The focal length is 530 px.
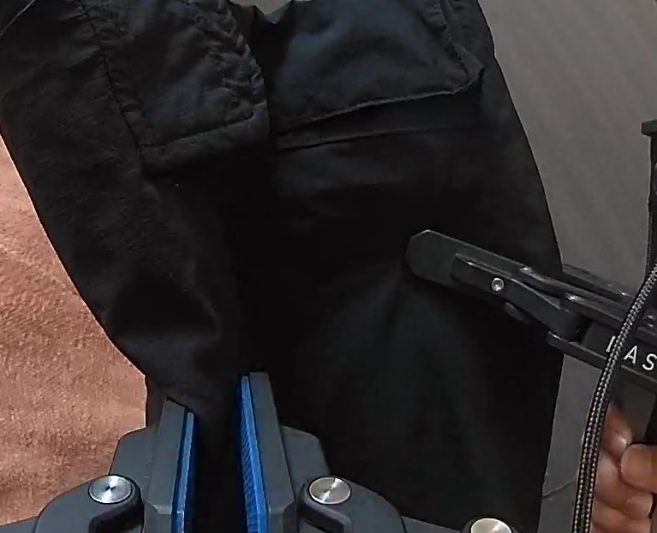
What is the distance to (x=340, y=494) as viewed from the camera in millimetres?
84

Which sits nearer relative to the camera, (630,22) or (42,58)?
(42,58)

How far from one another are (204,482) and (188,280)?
0.05 meters

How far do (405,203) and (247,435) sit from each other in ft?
0.37

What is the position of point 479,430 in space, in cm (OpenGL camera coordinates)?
(6.1, -6.3, -19.4)

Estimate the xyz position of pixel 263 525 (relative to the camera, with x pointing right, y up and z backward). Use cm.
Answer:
(-0.9, -4.2, -7.7)

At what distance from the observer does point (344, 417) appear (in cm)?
18.6

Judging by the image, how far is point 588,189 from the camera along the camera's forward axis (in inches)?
40.16

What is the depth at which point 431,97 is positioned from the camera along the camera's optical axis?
183mm

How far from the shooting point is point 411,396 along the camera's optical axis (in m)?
0.19

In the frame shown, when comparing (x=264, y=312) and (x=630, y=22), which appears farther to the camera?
(x=630, y=22)

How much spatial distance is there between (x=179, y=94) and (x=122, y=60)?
0.057ft

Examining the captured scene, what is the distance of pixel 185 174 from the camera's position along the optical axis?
0.412 ft

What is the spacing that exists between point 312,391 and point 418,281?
56 millimetres

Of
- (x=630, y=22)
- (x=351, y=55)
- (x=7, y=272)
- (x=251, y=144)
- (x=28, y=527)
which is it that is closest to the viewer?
(x=28, y=527)

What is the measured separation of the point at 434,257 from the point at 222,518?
0.388 feet

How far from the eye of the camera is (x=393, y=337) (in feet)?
0.63

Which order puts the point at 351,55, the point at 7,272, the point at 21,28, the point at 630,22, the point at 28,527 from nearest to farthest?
the point at 28,527 < the point at 21,28 < the point at 351,55 < the point at 7,272 < the point at 630,22

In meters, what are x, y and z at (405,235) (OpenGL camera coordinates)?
(0.028, 0.011, -0.191)

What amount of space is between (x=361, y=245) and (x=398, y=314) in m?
0.03

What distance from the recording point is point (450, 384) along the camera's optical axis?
0.19 m

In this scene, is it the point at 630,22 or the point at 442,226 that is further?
the point at 630,22

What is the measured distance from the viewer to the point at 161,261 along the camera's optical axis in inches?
4.53
